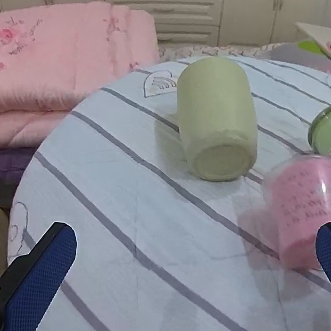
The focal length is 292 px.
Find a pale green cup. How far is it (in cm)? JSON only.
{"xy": [217, 123], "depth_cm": 23.2}
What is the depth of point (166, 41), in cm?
192.2
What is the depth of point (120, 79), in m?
0.385
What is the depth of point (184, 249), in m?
0.203
